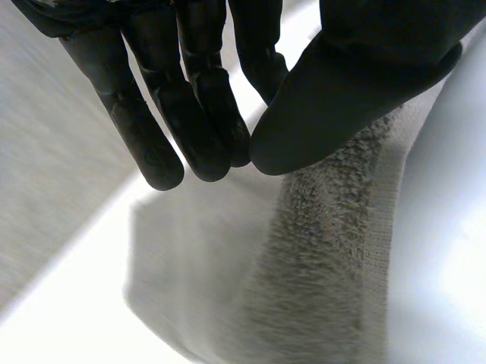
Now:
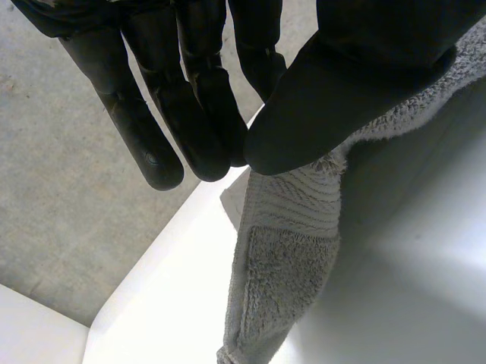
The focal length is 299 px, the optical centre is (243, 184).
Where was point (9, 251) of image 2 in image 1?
out of view
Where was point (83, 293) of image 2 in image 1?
out of view
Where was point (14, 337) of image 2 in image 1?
out of view
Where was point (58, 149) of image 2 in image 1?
out of view
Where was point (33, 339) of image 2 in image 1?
out of view
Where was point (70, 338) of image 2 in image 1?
out of view
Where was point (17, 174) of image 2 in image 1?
out of view
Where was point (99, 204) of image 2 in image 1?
out of view
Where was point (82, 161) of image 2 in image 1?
out of view
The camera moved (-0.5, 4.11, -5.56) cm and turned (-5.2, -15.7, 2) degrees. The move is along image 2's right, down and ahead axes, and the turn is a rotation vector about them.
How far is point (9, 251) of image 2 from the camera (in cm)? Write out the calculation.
Match in image 1: out of view, so can't triangulate
Estimated depth ≈ 58.8 cm
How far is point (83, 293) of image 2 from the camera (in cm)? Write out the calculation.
Match in image 1: out of view, so can't triangulate
Estimated depth ≈ 64.4 cm
